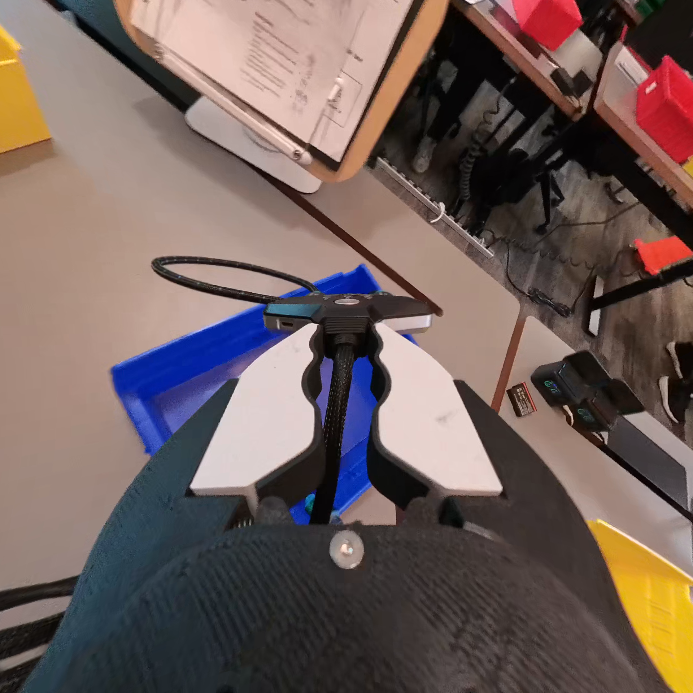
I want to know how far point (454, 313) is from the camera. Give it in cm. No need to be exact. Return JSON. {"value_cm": 54}
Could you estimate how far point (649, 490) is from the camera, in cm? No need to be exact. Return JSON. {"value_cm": 60}
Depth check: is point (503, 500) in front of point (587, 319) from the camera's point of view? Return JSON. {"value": true}
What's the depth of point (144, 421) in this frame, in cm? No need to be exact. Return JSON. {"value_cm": 28}
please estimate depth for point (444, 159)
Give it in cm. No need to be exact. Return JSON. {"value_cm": 193}
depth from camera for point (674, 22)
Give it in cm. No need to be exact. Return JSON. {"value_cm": 146}
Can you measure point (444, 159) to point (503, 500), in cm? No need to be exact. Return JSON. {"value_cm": 235}
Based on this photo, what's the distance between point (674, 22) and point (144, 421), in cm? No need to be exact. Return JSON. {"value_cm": 276}
